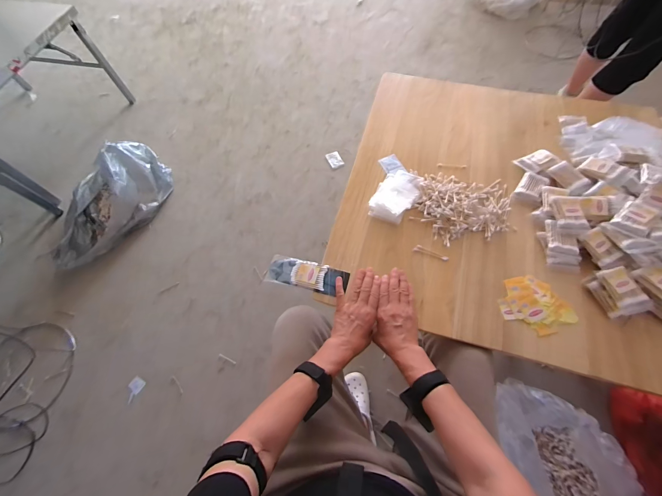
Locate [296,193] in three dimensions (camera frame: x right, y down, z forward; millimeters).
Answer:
(-164, -256, 1325)

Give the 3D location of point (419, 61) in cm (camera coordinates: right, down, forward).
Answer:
(52.2, -109.6, 164.1)

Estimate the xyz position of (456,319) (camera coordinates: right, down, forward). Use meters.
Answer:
(0.252, 0.144, 0.563)

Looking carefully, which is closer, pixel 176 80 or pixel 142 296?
pixel 142 296

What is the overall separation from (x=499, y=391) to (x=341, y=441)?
0.656m

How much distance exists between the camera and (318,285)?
1.966ft

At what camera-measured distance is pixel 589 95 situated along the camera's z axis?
1162 mm

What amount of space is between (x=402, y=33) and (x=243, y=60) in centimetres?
103.2

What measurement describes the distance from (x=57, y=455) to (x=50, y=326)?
1.462ft

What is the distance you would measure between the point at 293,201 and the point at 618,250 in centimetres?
108.1

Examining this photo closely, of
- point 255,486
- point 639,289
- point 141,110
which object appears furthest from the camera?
point 141,110

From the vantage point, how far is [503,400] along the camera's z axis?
2.829ft

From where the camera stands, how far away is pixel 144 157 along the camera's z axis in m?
1.263

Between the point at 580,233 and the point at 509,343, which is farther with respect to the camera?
the point at 580,233

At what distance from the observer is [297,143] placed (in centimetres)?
145.0

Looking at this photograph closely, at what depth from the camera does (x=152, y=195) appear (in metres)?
1.274

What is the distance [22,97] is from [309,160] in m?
1.662

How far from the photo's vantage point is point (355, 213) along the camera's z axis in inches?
26.68

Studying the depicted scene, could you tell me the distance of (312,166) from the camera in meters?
1.385

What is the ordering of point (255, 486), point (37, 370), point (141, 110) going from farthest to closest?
point (141, 110) > point (37, 370) > point (255, 486)

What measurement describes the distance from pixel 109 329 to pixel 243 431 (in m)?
1.050

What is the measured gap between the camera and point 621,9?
101.2 cm
